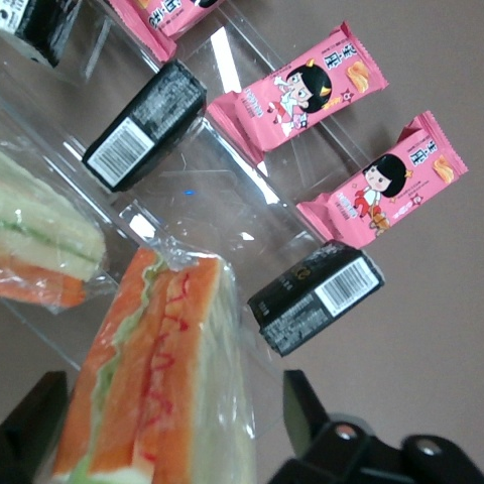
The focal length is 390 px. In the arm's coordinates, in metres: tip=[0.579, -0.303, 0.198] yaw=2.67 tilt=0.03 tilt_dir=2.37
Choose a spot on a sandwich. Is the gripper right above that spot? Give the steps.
Sandwich: pixel (164, 383)
Spot straight below the gripper: (178, 376)
Error right in the image ≈ -0.003 m
Error up in the image ≈ 0.011 m
Image right, in the arm's axes = (cos(yaw), sin(yaw)) = (cos(2.67), sin(2.67)) = (-0.891, 0.454)
Image up, in the arm's axes = (-sin(yaw), cos(yaw)) = (-0.454, -0.891)
Move = error right × image right + error up × image up = -0.003 × (-0.891, 0.454) + 0.011 × (-0.454, -0.891) = (-0.002, -0.011) m
New position = tip + move = (0.579, -0.303) + (-0.002, -0.011) = (0.577, -0.314) m
Length of the move = √((-0.002)² + (-0.011)²) = 0.011 m
Lined up (within 0.02 m)? 0.011 < 0.02, so yes
